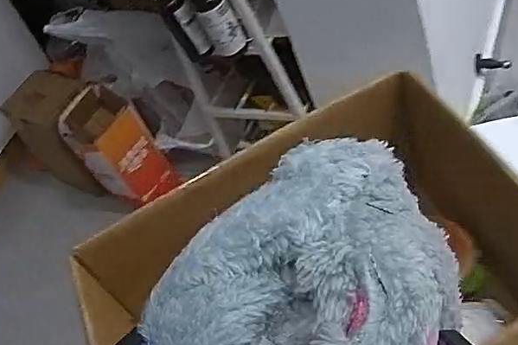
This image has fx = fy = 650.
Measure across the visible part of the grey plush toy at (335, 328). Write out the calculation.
Physical span: about 6.5 cm
Edge pixels: (143, 341), (461, 320)
Span in pixels = sqrt((461 - 143)^2 + (341 - 320)^2) = 319 px
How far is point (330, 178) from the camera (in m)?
0.134
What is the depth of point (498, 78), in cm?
139.5
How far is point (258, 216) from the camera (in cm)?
13.3
